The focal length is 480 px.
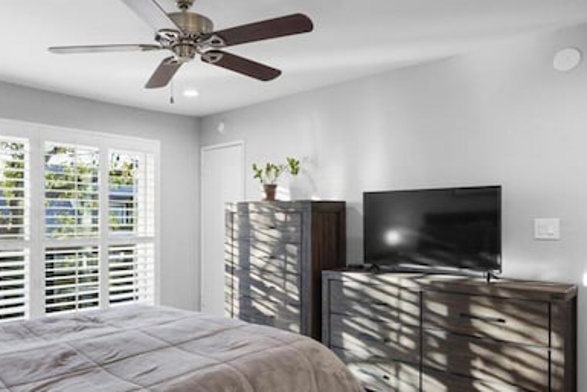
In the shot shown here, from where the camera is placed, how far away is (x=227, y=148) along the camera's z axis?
5319 mm

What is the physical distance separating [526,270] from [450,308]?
25.4 inches

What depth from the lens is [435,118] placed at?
155 inches

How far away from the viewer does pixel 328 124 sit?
4544mm

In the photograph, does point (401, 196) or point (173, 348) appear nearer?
point (173, 348)

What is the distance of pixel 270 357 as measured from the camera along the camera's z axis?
1.91m

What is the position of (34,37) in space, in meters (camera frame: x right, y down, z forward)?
(-1.73, -1.06, 3.05)

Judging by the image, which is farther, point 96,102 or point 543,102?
point 96,102

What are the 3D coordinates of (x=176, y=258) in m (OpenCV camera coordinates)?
(-1.35, 0.72, 5.27)

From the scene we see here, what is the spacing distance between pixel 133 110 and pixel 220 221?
154 centimetres

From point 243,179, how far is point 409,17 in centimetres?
255

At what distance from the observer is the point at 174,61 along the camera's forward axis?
255 centimetres

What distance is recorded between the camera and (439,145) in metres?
3.90

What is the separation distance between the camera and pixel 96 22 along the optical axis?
2.89 metres

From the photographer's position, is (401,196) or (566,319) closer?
(566,319)

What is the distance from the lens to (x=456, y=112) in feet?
12.6

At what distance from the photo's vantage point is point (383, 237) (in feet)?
12.7

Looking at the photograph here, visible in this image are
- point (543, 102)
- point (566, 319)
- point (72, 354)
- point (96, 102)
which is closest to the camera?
point (72, 354)

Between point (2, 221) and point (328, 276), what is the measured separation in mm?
2801

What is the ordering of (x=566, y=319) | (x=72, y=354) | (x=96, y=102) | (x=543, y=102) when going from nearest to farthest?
(x=72, y=354) < (x=566, y=319) < (x=543, y=102) < (x=96, y=102)

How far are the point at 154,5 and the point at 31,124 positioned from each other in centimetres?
273

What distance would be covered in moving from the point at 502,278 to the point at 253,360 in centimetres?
229

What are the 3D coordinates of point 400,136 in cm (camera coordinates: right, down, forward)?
(84, -47, 412)
